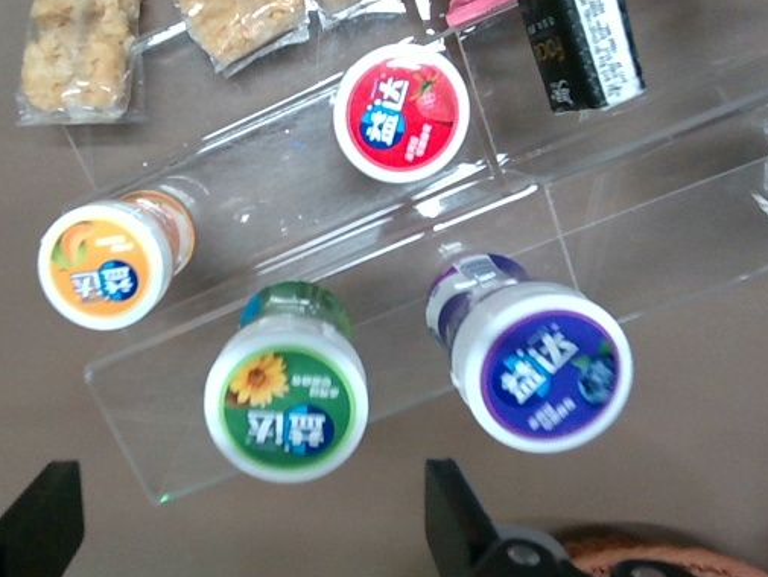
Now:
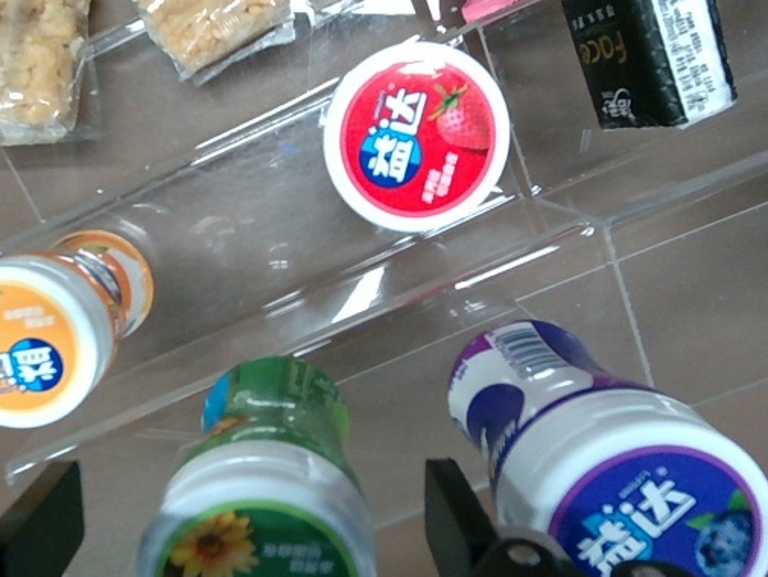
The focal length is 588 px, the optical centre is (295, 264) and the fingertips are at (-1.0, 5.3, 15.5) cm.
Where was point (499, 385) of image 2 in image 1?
[459, 294]
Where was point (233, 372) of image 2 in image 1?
[262, 292]
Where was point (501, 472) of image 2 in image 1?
[454, 342]
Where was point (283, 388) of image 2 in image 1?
[302, 294]
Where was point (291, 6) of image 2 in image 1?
[306, 12]
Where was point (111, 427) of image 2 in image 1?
[167, 337]
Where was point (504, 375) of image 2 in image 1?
[462, 286]
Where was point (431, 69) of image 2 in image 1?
[413, 63]
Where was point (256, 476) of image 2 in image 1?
[287, 333]
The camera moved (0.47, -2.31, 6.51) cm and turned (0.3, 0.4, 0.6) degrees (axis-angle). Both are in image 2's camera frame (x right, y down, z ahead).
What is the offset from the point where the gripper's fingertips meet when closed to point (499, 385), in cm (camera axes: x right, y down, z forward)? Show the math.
In image 1: (459, 294)
Lens distortion: small
With the camera's turn undone = (459, 294) rotated by (-0.3, -0.4, -0.6) degrees = (455, 295)
Parallax in y = 295 - 385 = -90 px
Pixels from centre = 295 - 264 = 31 px
Depth = (focal length * move down - pixels from centre * move ahead) / parallax = (588 * (-2.31) - 31 * 6.51) / (-90) = (-1358.28 - 201.81) / (-90) = -1560.09 / (-90) = 17.3 cm
Right of the camera = (x - centre x) * depth / focal length = (499 - 295) * 17.3 / 588 = 6.0 cm
Down from the camera = (y - centre y) * depth / focal length = (385 - 264) * 17.3 / 588 = 3.6 cm
From the fingertips = (right, down, depth) - fingertips = (6.0, 3.6, 17.3) - (-1.0, 5.3, 15.5) = (7.0, -1.7, 1.8) cm
Is that point where the fingertips would close? no
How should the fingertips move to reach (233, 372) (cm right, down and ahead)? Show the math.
In image 1: (262, 292)
Lens distortion: small
With the camera's turn undone = (262, 292) rotated by (-0.3, -0.4, -0.6) degrees = (258, 295)
Parallax in y = 295 - 372 = -77 px
Pixels from centre = 295 - 264 = 31 px
Depth = (focal length * move down - pixels from centre * move ahead) / parallax = (588 * (-2.31) - 31 * 6.51) / (-77) = (-1358.28 - 201.81) / (-77) = -1560.09 / (-77) = 20.3 cm
Right of the camera = (x - centre x) * depth / focal length = (233 - 295) * 20.3 / 588 = -2.1 cm
Down from the camera = (y - centre y) * depth / focal length = (372 - 264) * 20.3 / 588 = 3.7 cm
From the fingertips = (right, down, depth) - fingertips = (-2.1, 3.7, 20.3) - (-1.0, 5.3, 15.5) = (-1.1, -1.6, 4.8) cm
Is that point where the fingertips would close? no
